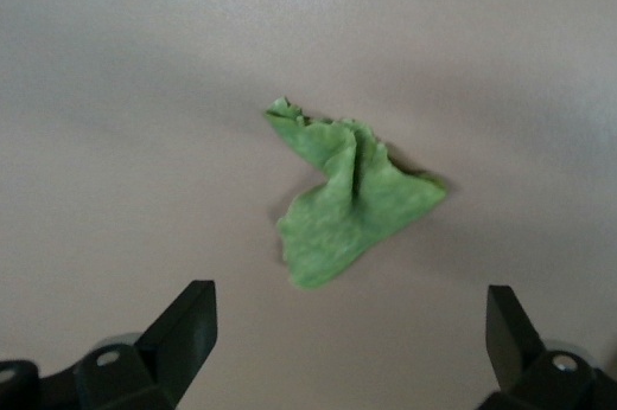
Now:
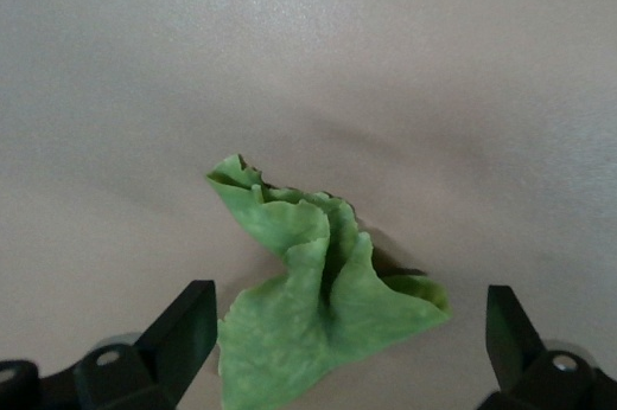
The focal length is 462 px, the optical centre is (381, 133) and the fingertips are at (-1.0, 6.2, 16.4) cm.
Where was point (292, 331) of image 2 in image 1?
[335, 217]
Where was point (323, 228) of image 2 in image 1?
[350, 141]
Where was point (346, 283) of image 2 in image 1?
[371, 177]
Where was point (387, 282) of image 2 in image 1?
[401, 171]
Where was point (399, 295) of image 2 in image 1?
[410, 181]
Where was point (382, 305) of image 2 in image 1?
[398, 190]
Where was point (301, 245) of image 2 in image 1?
[336, 155]
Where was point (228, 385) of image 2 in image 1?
[292, 264]
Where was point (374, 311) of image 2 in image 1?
[393, 195]
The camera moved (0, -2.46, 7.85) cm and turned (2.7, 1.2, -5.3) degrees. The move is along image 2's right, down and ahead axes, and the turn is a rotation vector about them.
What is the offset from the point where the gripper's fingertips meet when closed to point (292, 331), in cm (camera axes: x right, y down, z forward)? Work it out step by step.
In image 1: (335, 217)
Lens distortion: small
Corrected for the turn = (335, 217) rotated by (-2.7, -1.2, 5.3) degrees = (316, 235)
Disparity in y = 235 - 331 = -96 px
Pixels from centre = 235 - 133 = 102 px
Depth = (focal length * move down - pixels from centre * move ahead) / disparity = (462 * (-2.46) - 102 * 7.85) / (-96) = (-1136.52 - 800.7) / (-96) = -1937.22 / (-96) = 20.2 cm
Right of the camera = (x - centre x) * depth / focal length = (292 - 381) * 20.2 / 462 = -3.9 cm
Down from the camera = (y - centre y) * depth / focal length = (331 - 133) * 20.2 / 462 = 8.7 cm
Offset = (right, down, depth) - fingertips = (-3.9, 8.7, 20.2) - (-1.0, 6.2, 16.4) = (-2.9, 2.5, 3.8) cm
Between the fingers? no
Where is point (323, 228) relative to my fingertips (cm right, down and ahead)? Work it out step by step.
In image 1: (350, 141)
Lens distortion: small
Corrected for the turn = (350, 141) rotated by (-2.7, -1.2, 5.3) degrees = (339, 159)
Disparity in y = 159 - 228 = -69 px
Pixels from centre = 159 - 133 = 26 px
Depth = (focal length * move down - pixels from centre * move ahead) / disparity = (462 * (-2.46) - 26 * 7.85) / (-69) = (-1136.52 - 204.1) / (-69) = -1340.62 / (-69) = 19.4 cm
Right of the camera = (x - centre x) * depth / focal length = (323 - 381) * 19.4 / 462 = -2.4 cm
Down from the camera = (y - centre y) * depth / focal length = (228 - 133) * 19.4 / 462 = 4.0 cm
Offset = (right, down, depth) - fingertips = (-2.4, 4.0, 19.4) - (-1.0, 6.2, 16.4) = (-1.4, -2.2, 3.0) cm
Between the fingers? no
